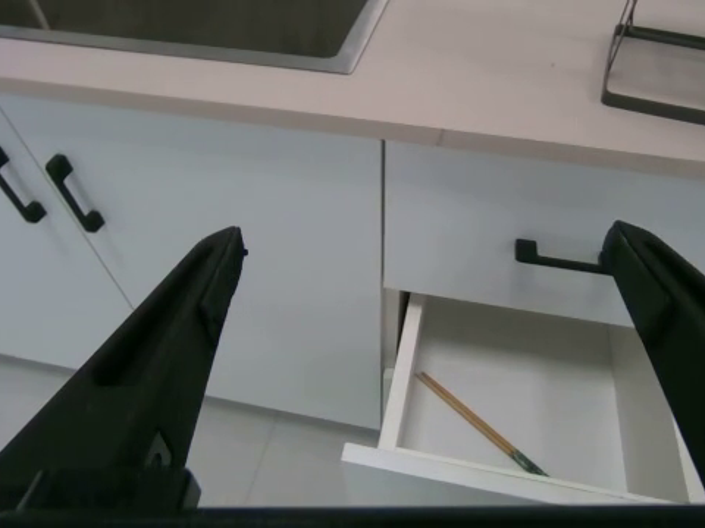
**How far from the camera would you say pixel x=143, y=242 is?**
Somewhere near 56.9 centimetres.

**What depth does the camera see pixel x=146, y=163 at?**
Roughly 47.4 centimetres from the viewpoint.

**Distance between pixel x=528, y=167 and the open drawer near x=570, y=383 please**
Around 37.1 centimetres.

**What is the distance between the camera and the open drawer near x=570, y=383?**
The open drawer near x=570, y=383 sits about 61.3 centimetres away.

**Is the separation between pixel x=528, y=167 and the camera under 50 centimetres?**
yep

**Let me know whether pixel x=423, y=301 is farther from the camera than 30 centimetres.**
yep

